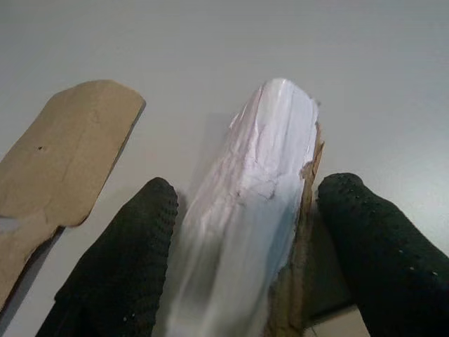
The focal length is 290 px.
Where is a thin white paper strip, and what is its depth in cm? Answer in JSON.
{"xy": [236, 236], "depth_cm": 8.2}
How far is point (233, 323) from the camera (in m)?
0.074
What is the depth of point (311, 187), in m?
0.100
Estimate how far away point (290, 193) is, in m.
0.093
